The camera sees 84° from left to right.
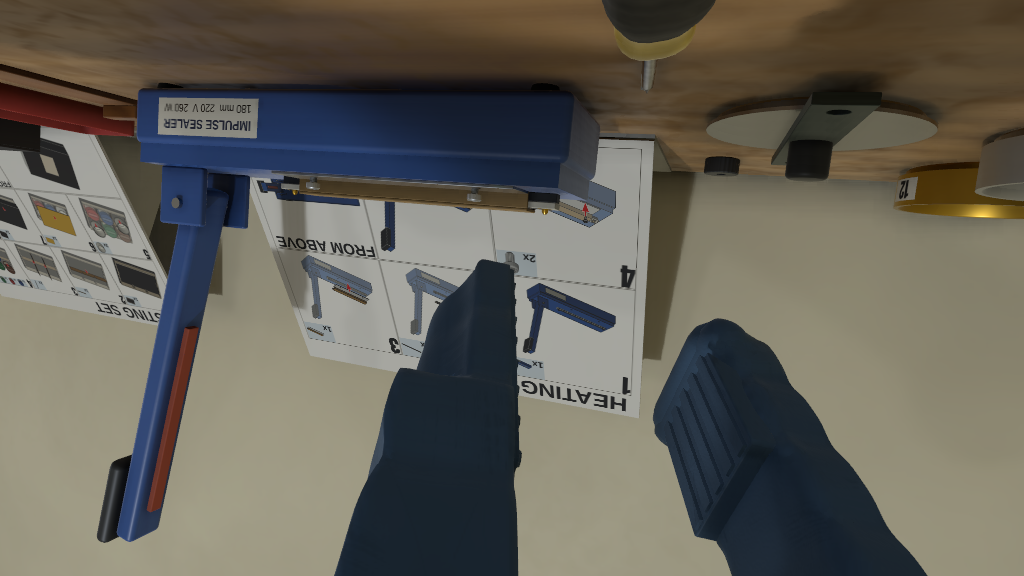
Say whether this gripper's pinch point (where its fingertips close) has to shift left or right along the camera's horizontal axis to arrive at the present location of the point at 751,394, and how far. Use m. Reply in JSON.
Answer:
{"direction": "right", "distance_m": 0.054}

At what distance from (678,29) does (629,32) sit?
13 millimetres

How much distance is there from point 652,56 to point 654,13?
0.169 ft

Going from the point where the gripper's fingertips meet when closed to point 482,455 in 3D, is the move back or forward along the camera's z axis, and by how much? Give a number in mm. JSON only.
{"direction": "back", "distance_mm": 71}

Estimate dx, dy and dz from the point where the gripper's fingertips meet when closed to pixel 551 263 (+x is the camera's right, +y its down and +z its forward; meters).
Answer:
(0.039, -0.031, 0.374)

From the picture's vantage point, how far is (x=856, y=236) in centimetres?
57.5

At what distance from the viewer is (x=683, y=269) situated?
633 millimetres

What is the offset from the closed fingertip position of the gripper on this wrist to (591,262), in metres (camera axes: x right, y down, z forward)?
(0.074, -0.031, 0.359)

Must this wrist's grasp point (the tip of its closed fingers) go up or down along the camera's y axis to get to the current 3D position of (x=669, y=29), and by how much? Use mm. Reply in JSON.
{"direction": "up", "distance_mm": 77}

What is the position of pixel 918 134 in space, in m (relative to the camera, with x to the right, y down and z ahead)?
(0.232, -0.087, 0.323)

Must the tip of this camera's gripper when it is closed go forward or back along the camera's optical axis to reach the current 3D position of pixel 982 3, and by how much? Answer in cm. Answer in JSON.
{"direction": "forward", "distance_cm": 2.8}

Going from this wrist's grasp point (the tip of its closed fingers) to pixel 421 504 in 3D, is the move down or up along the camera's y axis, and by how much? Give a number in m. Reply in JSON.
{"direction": "down", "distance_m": 0.018}

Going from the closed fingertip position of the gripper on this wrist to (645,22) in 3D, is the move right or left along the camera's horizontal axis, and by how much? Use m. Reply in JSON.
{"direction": "right", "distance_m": 0.036}

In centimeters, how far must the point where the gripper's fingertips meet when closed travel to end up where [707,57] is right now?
17.5

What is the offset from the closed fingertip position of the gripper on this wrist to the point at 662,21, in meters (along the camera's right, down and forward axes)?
(0.041, -0.076, -0.008)

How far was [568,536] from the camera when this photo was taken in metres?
0.695

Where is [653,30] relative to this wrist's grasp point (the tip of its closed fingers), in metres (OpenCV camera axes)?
(0.040, -0.077, -0.001)

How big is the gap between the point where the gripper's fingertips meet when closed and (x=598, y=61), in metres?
0.174

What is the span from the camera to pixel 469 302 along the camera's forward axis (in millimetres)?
126
